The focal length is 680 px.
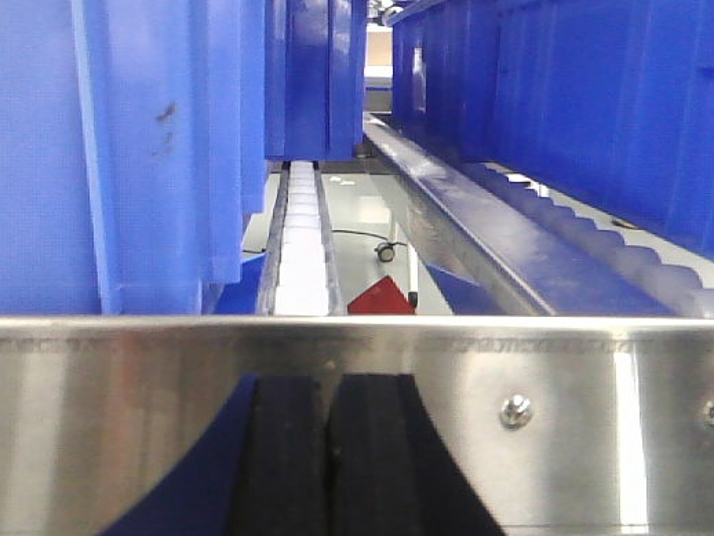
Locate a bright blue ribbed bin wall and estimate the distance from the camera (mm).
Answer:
(14, 117), 193 mm

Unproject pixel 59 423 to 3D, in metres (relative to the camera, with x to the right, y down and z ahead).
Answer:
(-0.086, 0.045, 0.197)

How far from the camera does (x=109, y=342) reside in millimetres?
195

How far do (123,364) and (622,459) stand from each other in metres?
0.151

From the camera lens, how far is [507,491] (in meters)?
0.213

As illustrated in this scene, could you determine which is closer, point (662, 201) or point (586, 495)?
point (586, 495)

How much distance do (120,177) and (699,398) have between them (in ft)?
0.619

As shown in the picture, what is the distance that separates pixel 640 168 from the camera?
368 millimetres

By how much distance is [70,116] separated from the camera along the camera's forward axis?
0.194 m

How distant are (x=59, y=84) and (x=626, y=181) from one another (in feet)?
0.994

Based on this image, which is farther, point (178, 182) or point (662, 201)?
point (662, 201)

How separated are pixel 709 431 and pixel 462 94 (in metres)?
0.468

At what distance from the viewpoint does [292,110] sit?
2.238ft

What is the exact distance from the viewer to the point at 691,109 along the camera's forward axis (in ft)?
1.049

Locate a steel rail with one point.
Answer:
(578, 407)

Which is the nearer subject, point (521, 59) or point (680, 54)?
point (680, 54)

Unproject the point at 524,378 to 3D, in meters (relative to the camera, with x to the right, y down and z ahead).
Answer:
(0.050, 0.033, 0.211)

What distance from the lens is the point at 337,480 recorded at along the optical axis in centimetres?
8.6

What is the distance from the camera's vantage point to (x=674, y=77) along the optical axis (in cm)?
33.2
